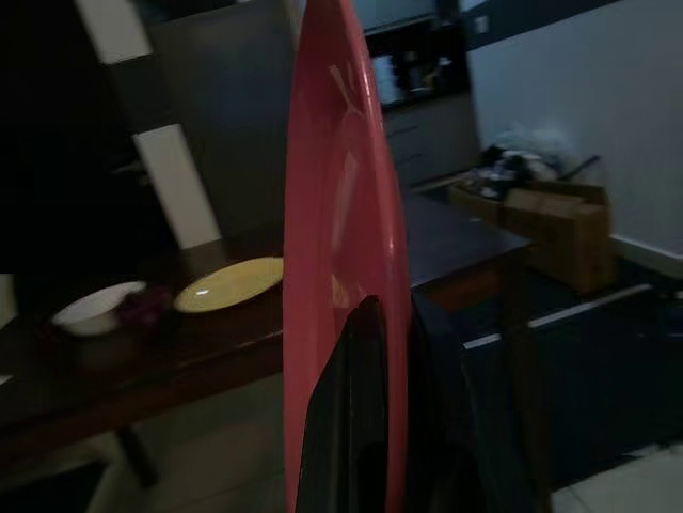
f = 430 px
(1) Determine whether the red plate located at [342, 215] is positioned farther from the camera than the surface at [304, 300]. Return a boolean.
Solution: False
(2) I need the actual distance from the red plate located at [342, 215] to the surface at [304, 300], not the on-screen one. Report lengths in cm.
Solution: Approximately 5.3 cm.
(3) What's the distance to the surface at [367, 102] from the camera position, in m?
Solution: I'd estimate 0.073 m.
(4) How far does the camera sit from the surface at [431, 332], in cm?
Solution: I'd estimate 7.9 cm.
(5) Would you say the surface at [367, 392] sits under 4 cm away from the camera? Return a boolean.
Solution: False
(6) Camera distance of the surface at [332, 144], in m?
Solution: Roughly 0.168 m.
